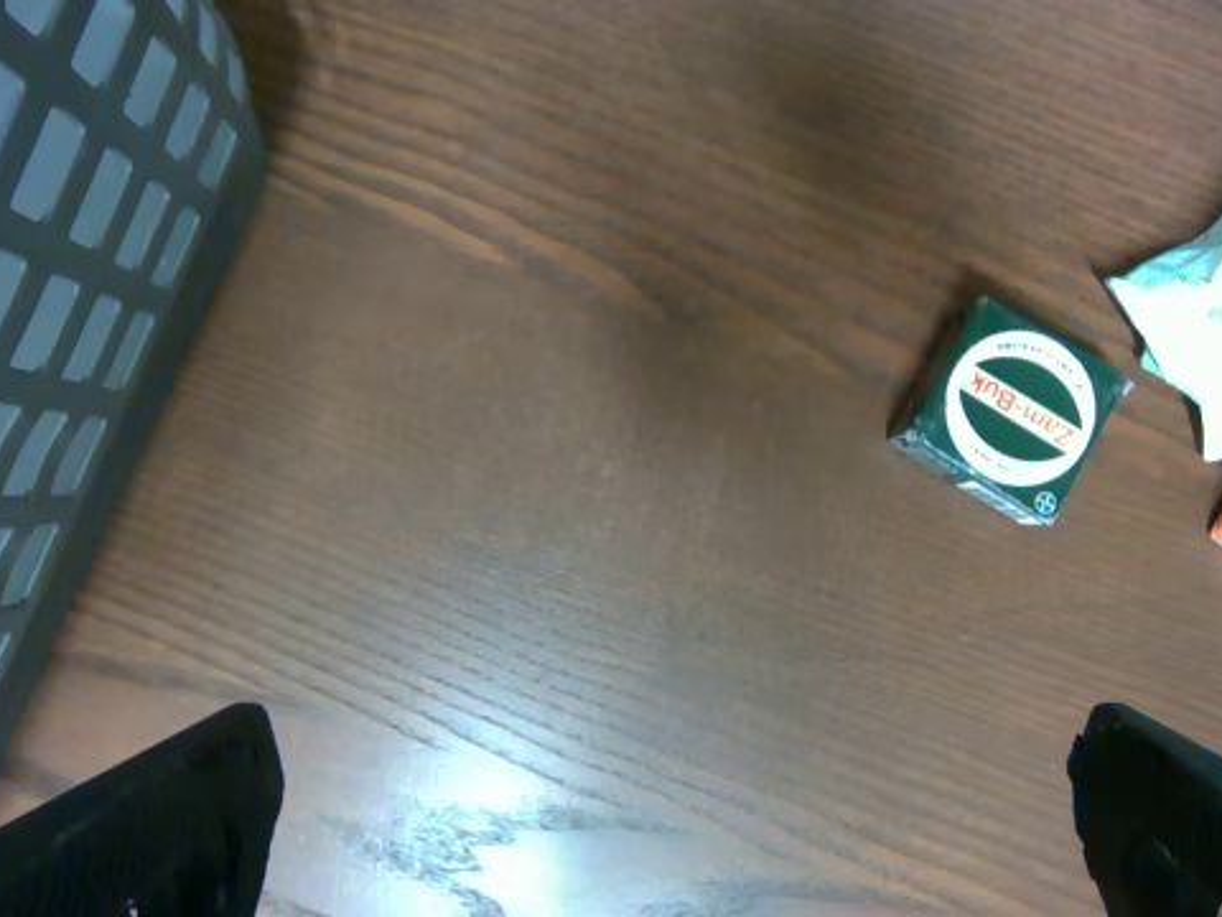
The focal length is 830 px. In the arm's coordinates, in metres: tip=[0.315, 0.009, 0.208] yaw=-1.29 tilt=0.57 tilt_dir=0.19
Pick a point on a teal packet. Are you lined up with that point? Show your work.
Teal packet: at (999, 429)
Going straight down, the gripper lands at: (629, 612)
Offset right in the image: about 0.131 m
Offset up in the image: about 0.067 m
Image right, in the arm's axes = (cos(yaw), sin(yaw)) = (cos(-1.29), sin(-1.29)) = (0.277, -0.961)
Image up, in the arm's axes = (-sin(yaw), cos(yaw)) = (0.961, 0.277)
Move = offset right * image right + offset up * image up = 0.131 * (0.277, -0.961) + 0.067 * (0.961, 0.277) = (0.101, -0.107) m
Goal = tip + move = (0.315, 0.009) + (0.101, -0.107) = (0.416, -0.098) m
Distance to move = sqrt(0.101^2 + (-0.107)^2) = 0.147 m
Lined up (within 0.02 m)? 0.147 >= 0.02, so no
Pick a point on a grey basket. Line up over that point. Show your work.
Grey basket: at (59, 156)
Going straight down, the gripper lands at: (629, 612)
Offset right in the image: about -0.141 m
Offset up in the image: about 0.115 m
Image right, in the arm's axes = (cos(yaw), sin(yaw)) = (cos(-1.29), sin(-1.29)) = (0.277, -0.961)
Image up, in the arm's axes = (-sin(yaw), cos(yaw)) = (0.961, 0.277)
Move = offset right * image right + offset up * image up = -0.141 * (0.277, -0.961) + 0.115 * (0.961, 0.277) = (0.071, 0.167) m
Goal = tip + move = (0.315, 0.009) + (0.071, 0.167) = (0.386, 0.176) m
Distance to move = sqrt(0.071^2 + 0.167^2) = 0.181 m
Lined up already (within 0.02 m)? 0.181 >= 0.02, so no
